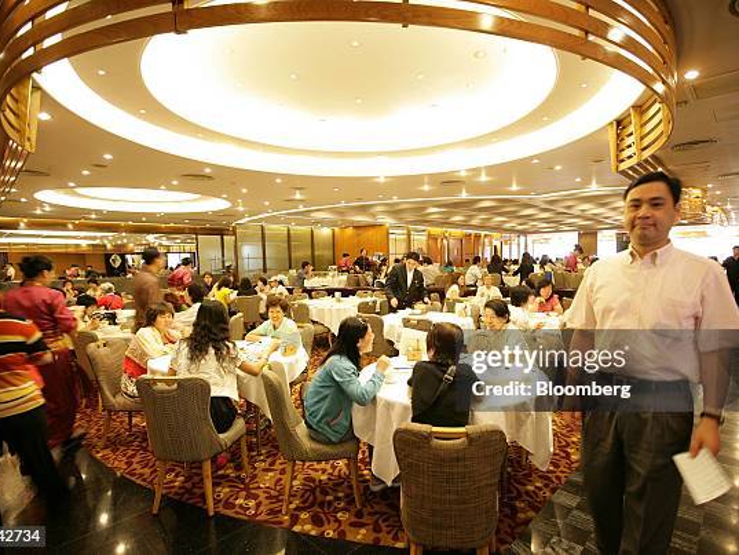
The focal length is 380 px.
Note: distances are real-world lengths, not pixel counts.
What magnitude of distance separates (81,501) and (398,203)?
11.4m

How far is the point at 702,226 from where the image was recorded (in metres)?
23.7

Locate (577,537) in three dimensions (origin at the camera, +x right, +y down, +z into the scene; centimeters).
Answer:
(126, 158, 229)

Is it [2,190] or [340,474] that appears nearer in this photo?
[340,474]

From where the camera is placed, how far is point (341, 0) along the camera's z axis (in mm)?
2140

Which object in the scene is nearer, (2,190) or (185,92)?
(185,92)

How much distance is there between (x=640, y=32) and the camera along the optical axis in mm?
2549

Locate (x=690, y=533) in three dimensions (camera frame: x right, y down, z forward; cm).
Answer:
(197, 157, 230)

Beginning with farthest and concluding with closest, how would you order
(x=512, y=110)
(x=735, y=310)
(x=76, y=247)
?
(x=76, y=247) > (x=512, y=110) > (x=735, y=310)

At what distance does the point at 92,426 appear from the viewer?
420cm

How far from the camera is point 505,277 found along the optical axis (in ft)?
44.9

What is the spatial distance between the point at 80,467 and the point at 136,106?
4.38 m

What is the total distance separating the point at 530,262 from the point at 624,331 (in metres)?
9.82

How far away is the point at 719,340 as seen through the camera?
1361 millimetres

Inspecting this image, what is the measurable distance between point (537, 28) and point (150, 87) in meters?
4.61

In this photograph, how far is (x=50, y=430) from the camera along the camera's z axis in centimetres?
333

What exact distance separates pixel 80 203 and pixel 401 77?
1235 cm

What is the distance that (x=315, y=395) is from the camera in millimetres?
2599

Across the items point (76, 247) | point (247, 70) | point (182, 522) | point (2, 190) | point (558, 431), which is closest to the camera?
point (182, 522)

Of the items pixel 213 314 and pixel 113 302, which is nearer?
pixel 213 314

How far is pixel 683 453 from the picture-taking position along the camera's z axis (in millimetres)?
1324

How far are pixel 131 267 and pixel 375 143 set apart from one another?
1921 centimetres

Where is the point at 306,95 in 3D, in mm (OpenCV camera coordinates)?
(-910, -2632, 5583)
